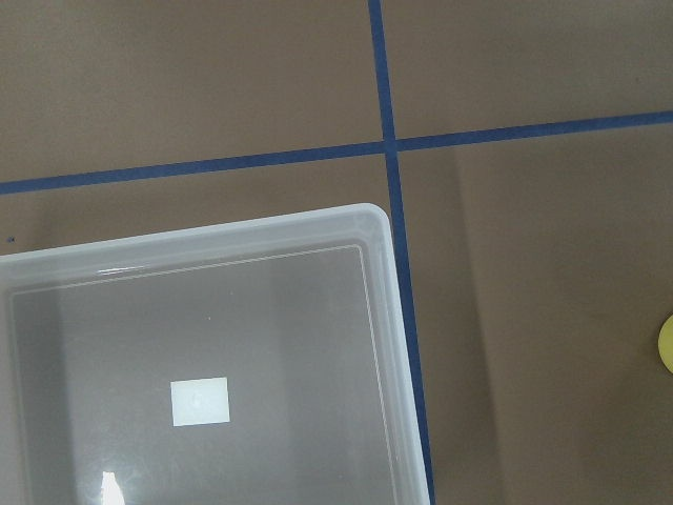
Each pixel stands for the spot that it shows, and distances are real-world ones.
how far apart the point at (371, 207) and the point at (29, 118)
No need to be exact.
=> That's roughly 31 centimeters.
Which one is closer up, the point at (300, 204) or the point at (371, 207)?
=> The point at (371, 207) is closest.
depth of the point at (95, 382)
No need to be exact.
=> 39 centimeters or so.
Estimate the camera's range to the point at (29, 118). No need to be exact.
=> Close to 40 centimeters.
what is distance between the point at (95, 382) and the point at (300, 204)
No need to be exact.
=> Estimated: 22 centimeters.
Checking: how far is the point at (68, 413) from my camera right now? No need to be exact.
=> About 39 centimeters from the camera.
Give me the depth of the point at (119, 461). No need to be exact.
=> Close to 39 centimeters.
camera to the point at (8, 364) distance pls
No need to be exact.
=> Somewhere near 39 centimeters.
